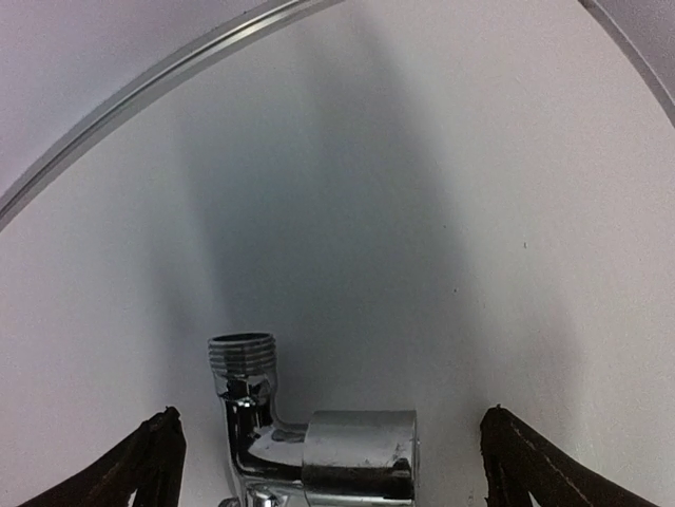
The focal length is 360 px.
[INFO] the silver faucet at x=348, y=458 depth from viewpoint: 3 in
